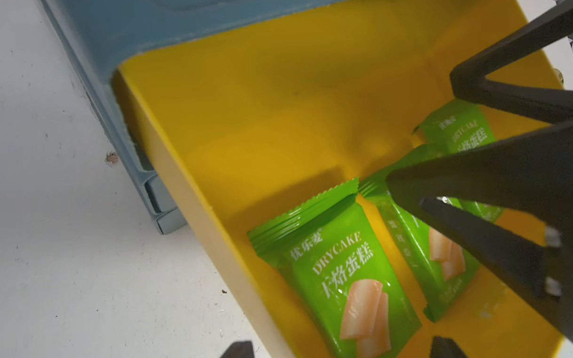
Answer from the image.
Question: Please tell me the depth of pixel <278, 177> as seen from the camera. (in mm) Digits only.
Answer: 173

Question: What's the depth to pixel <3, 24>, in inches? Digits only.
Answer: 10.9

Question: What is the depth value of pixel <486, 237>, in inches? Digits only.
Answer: 4.7

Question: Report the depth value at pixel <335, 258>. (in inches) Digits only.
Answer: 6.3

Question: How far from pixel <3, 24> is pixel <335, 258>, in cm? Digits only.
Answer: 32.0

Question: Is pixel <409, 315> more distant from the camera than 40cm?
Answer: No.

